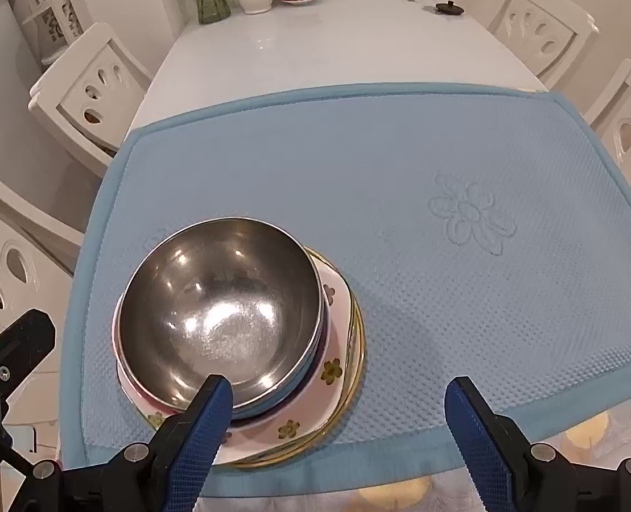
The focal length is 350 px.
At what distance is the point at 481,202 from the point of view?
1.172 feet

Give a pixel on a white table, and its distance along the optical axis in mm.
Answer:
[332, 41], 618 mm

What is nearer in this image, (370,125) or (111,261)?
(111,261)

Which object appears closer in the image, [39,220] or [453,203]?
[453,203]

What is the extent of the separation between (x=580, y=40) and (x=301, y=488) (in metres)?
0.89

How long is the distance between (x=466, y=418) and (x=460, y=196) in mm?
316

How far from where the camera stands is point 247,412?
0.535 ft

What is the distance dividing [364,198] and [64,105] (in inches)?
20.81

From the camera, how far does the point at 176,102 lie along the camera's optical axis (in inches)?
21.14

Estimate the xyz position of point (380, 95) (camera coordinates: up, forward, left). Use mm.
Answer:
(236, 469, -91)

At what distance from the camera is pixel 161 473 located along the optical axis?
6.6cm

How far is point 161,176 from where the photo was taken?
0.42 metres

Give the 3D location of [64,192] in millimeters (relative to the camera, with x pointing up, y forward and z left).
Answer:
(243, 982, 869)

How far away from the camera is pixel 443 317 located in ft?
0.95

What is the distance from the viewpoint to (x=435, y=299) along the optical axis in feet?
0.99

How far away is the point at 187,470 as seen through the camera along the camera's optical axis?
0.07m

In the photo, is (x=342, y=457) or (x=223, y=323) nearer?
(x=223, y=323)

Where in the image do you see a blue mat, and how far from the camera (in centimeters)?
(445,183), 37.4 centimeters

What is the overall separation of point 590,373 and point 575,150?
1.101ft
